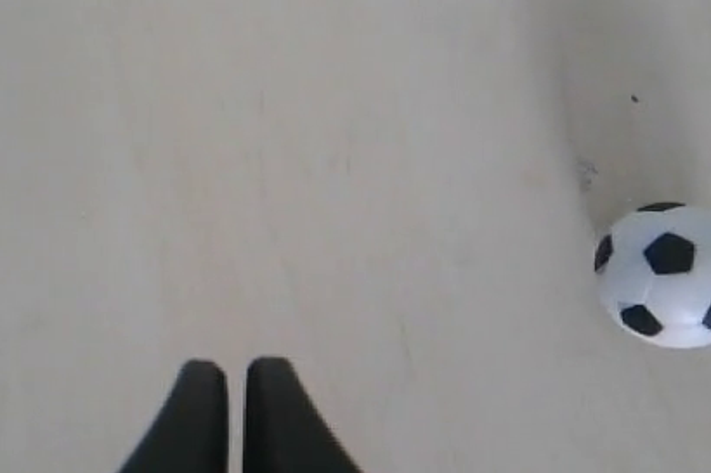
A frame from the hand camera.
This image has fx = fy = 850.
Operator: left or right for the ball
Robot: right
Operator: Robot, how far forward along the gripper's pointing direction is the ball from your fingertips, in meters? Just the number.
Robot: 0.073
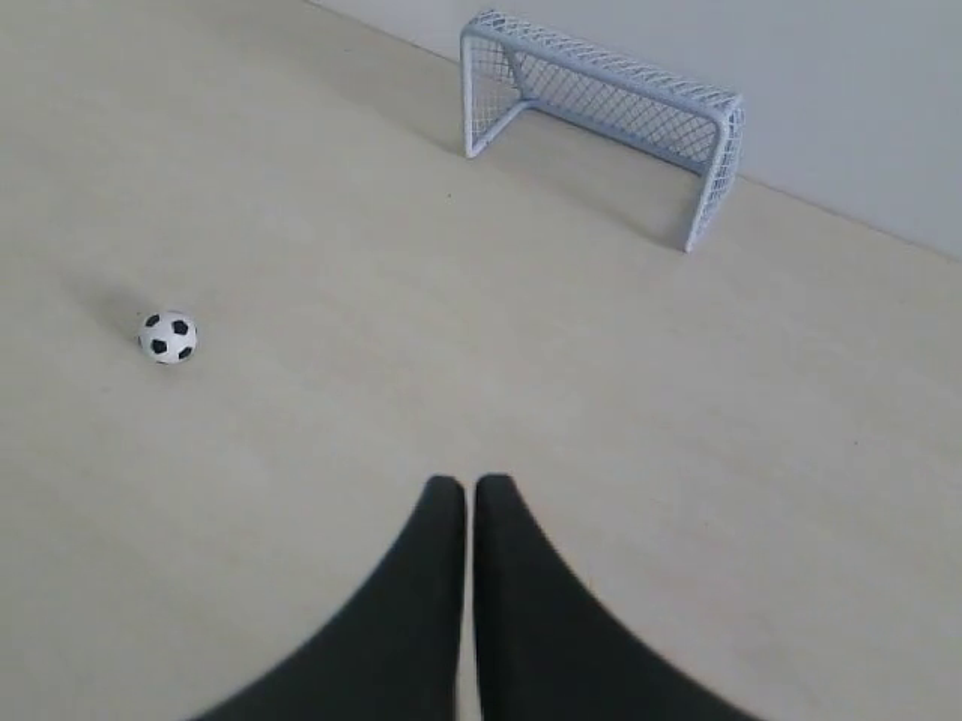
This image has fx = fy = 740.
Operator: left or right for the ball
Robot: left
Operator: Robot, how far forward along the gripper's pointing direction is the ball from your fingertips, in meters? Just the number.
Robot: 0.347
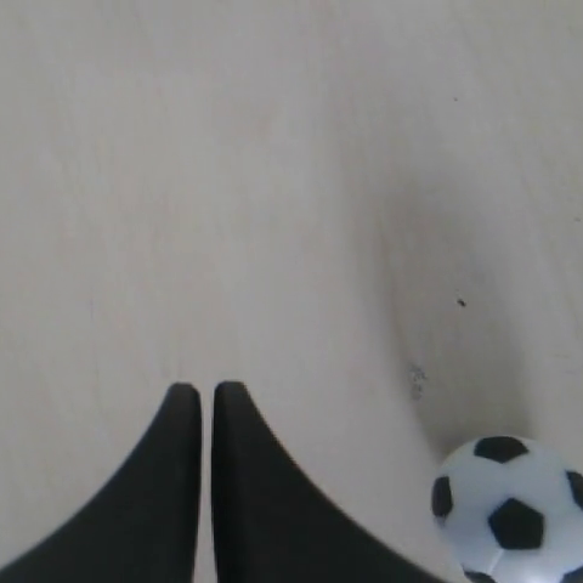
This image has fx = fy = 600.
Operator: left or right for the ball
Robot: right
